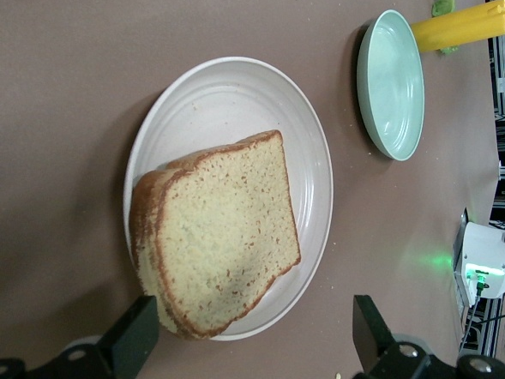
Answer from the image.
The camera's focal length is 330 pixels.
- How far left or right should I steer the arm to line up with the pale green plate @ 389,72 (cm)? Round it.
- 17 cm to the right
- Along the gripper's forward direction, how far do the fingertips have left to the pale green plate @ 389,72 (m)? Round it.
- 0.33 m
